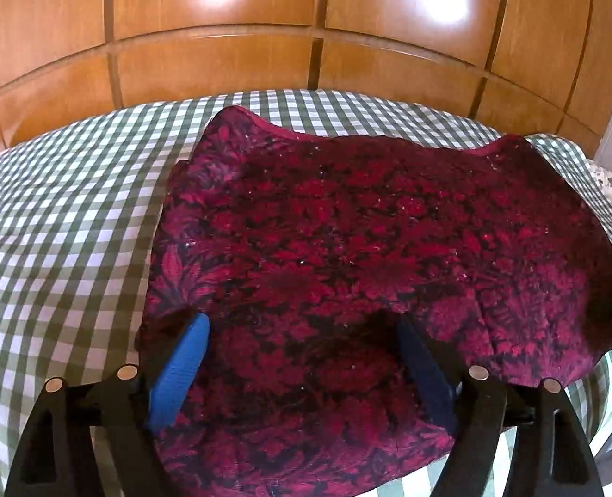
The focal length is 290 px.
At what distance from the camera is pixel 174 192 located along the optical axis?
0.451 ft

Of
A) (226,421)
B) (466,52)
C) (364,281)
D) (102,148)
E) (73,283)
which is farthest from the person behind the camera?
(466,52)

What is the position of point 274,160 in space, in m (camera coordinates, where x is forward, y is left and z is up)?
(0.181, 0.021, 0.058)

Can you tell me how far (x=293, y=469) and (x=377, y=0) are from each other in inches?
22.00

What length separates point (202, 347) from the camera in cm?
9.6

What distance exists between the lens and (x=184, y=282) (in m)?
0.114

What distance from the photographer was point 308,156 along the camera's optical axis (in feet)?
0.599

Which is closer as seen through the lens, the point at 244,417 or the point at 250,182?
the point at 244,417

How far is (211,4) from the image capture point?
0.309 metres

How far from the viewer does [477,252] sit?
127 mm

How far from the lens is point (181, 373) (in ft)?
0.258

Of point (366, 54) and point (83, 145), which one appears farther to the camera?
point (366, 54)

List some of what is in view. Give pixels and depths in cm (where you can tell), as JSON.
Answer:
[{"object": "wooden panelled wall", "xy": [305, 26], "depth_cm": 36.3}, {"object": "floral sheet", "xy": [610, 188]}, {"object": "green-and-white checked cloth", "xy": [51, 234]}]

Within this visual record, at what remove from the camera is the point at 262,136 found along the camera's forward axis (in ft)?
0.652

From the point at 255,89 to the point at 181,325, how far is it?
457mm

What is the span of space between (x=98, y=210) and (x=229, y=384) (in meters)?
0.217

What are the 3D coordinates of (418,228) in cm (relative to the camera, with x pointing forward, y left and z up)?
(14.0, -5.8, 1.0)

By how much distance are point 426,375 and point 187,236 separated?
0.114 m
